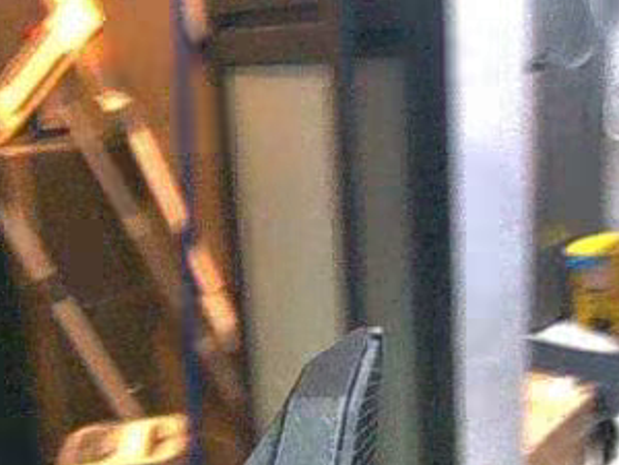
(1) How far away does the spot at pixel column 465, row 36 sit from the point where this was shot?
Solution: 111.0 cm, roughly.
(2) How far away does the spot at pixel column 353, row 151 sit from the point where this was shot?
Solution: 99.8 cm, roughly.
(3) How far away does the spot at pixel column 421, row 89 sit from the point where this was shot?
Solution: 106.8 cm, roughly.
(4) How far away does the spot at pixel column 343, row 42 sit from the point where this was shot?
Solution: 99.3 cm, roughly.
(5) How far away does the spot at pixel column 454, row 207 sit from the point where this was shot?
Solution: 111.1 cm, roughly.
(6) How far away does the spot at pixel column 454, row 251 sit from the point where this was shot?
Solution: 111.7 cm, roughly.
